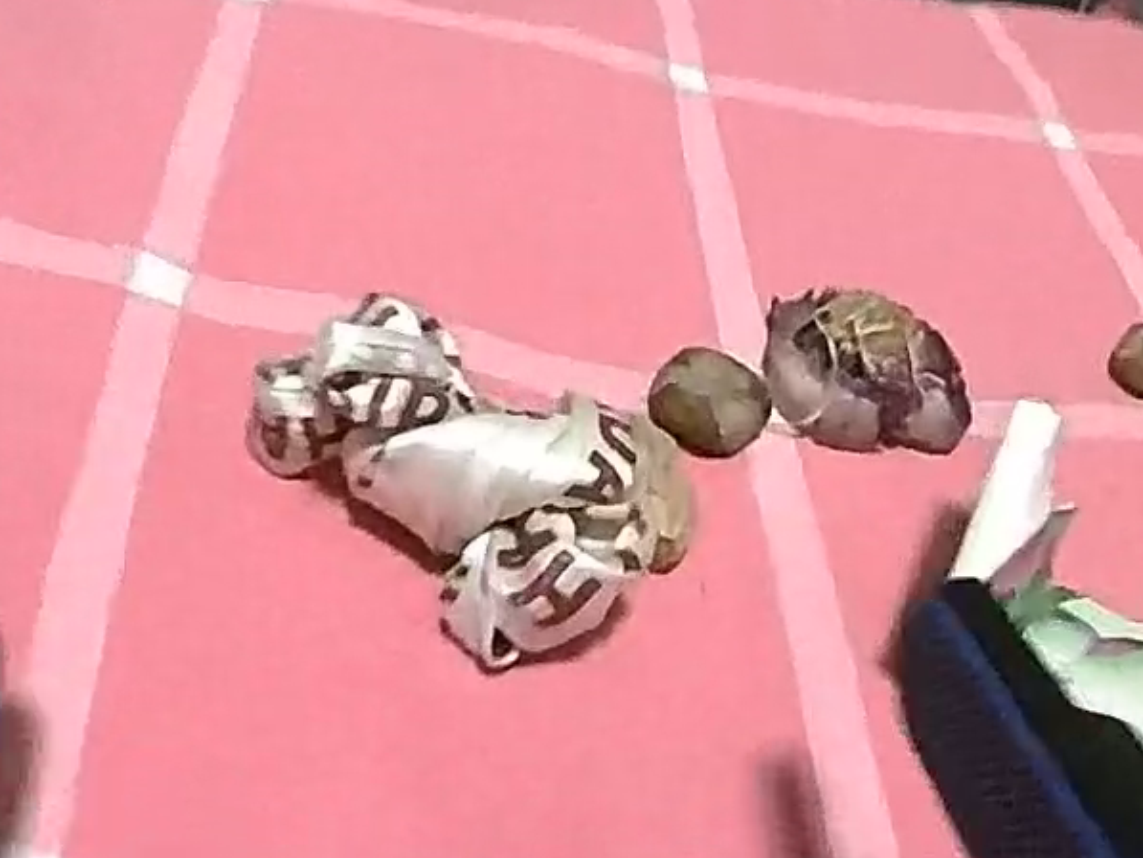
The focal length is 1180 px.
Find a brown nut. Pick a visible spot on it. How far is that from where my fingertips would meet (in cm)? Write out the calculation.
Where the fingertips would meet: pixel (436, 573), depth: about 13.1 cm
Brown nut: pixel (707, 399), depth: about 19.0 cm
Forward = object depth - fingertip depth = 19.0 - 13.1 = 5.9 cm
Right of the fingertips: about 4.5 cm
Down from the fingertips: about -1.3 cm
Straight-line distance = sqrt(forward^2 + right^2 + down^2) = sqrt(5.9^2 + 4.5^2 + (-1.3)^2) = 7.5 cm
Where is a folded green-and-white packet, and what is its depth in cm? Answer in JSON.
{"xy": [1084, 629], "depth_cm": 16.1}
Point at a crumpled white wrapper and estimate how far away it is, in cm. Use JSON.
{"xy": [491, 472], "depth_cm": 15.3}
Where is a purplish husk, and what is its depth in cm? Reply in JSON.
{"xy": [870, 366], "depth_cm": 19.3}
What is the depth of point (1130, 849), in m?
0.064
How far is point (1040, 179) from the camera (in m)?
0.269
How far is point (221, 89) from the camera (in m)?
0.236
